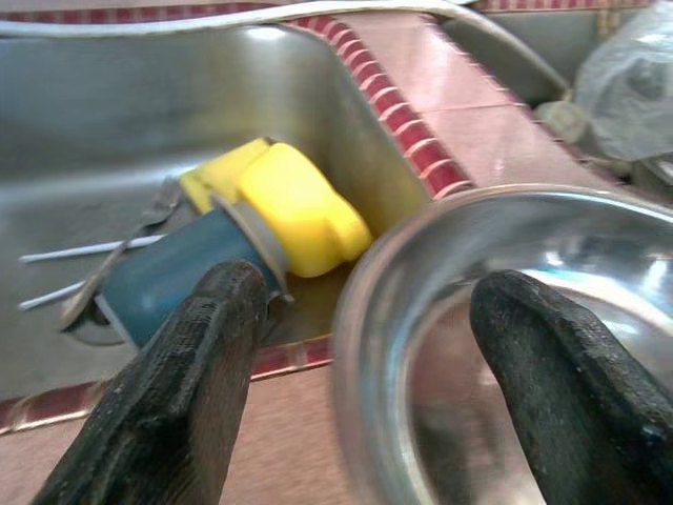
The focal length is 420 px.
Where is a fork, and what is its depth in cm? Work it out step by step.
Pixel: (164, 204)
Endpoints: (60, 327), (178, 184)
Size in the image = √((178 - 60)² + (327 - 184)²) = 185 px
Actual size ≈ 16.5 cm
Depth = focal length × actual size / size in the image = 420 × 16.5 / 185 = 37.5 cm
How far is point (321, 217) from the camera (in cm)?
28.1
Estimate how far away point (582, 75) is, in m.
0.41
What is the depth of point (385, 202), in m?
0.27
